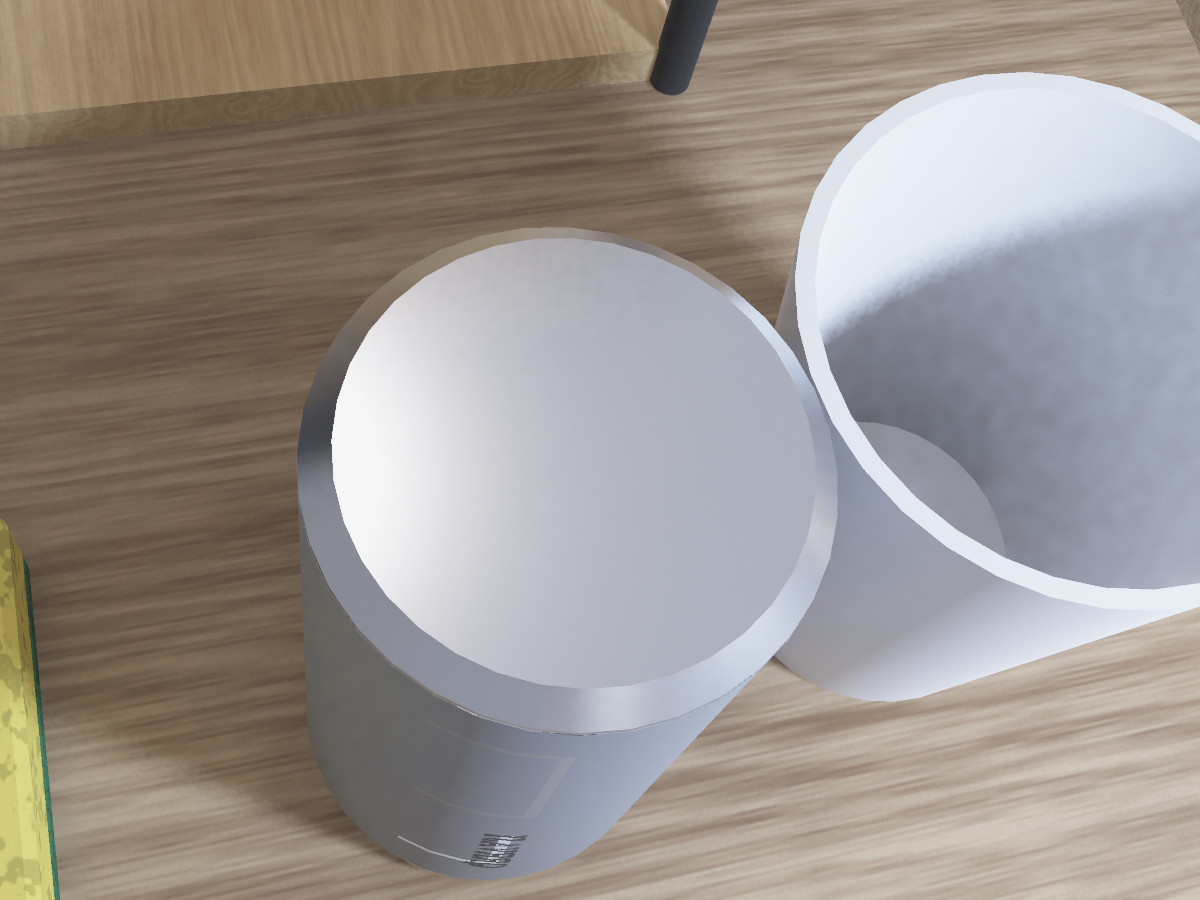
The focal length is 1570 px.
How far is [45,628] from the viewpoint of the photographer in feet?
0.947

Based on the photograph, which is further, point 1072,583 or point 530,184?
point 530,184

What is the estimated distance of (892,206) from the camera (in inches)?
10.28

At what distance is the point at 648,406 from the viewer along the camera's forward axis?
18.9 cm

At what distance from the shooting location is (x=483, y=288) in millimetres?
192

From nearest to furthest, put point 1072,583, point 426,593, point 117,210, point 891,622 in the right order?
point 426,593, point 1072,583, point 891,622, point 117,210

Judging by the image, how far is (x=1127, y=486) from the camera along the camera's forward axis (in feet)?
0.931

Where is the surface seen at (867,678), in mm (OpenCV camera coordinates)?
(49, 42, 288)

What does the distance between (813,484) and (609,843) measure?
124mm

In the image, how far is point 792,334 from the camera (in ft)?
0.742

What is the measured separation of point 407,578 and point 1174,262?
15.4 cm

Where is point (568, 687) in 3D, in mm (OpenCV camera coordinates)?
(-4, 26, 174)

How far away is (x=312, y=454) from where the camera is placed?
0.182 metres

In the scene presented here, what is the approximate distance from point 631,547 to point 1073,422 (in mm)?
145

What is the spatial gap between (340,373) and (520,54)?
175mm

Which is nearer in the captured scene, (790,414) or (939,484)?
(790,414)

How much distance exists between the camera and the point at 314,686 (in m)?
0.235

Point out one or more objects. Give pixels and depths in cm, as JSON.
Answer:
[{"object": "can", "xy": [545, 538], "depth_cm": 18.0}]
